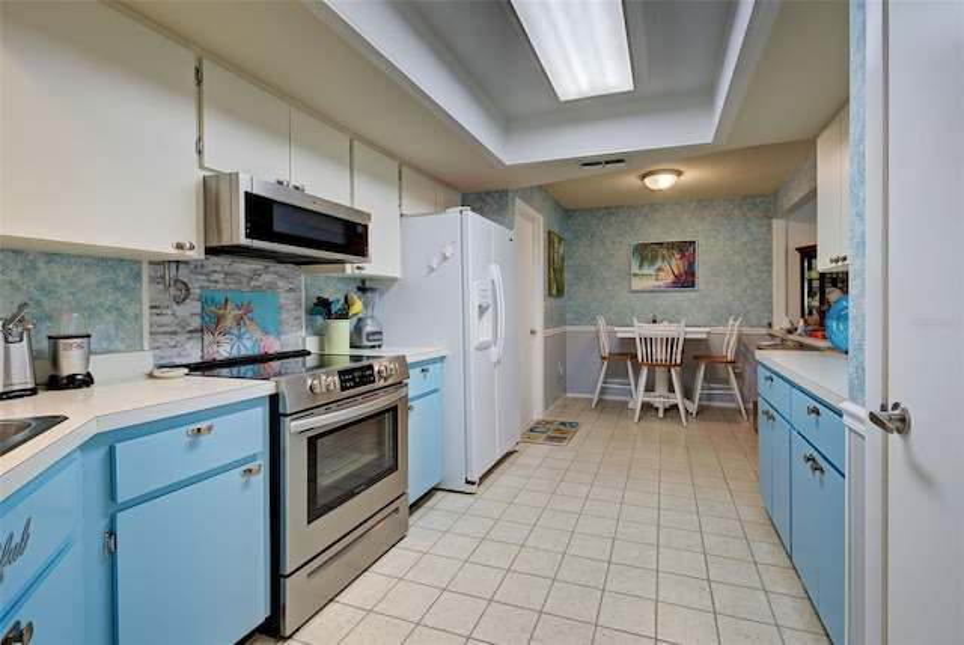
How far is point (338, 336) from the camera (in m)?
2.541
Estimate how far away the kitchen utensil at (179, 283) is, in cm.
187.7
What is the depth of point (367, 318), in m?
2.725
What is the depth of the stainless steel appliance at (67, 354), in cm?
142.8
